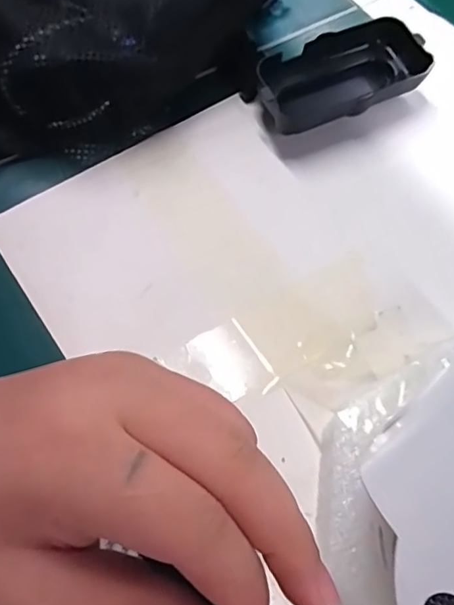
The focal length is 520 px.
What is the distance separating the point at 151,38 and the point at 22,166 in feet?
0.36

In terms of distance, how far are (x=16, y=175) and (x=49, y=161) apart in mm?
22

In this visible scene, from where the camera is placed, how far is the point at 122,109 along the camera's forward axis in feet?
1.07

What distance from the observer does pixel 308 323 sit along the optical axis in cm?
28.1

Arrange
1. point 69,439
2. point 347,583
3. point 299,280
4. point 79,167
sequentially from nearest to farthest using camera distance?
1. point 69,439
2. point 347,583
3. point 299,280
4. point 79,167

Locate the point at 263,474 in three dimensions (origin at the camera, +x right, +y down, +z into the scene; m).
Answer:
(0.009, 0.041, 0.122)

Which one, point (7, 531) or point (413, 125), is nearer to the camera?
point (7, 531)

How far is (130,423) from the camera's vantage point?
0.12m

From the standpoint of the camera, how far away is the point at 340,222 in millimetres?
318

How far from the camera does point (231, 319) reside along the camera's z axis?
0.916ft

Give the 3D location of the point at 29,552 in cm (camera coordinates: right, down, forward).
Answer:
(-4.7, 6.0, 12.0)

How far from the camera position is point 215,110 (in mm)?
350

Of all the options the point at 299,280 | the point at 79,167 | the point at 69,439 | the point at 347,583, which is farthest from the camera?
the point at 79,167

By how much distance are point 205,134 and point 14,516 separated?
0.907 feet

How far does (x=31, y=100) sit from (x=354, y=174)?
0.20m

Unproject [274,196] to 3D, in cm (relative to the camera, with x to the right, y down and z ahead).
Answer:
(2.8, -6.4, 32.0)

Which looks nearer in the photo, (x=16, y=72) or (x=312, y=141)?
(x=16, y=72)

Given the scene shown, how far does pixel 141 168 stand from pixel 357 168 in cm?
13.7

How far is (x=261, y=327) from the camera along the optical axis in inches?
10.98

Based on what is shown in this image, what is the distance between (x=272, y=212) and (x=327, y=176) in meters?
0.05

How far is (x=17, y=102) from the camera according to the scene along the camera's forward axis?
306 millimetres

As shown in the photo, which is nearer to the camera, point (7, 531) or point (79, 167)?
point (7, 531)

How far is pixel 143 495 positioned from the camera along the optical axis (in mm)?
109
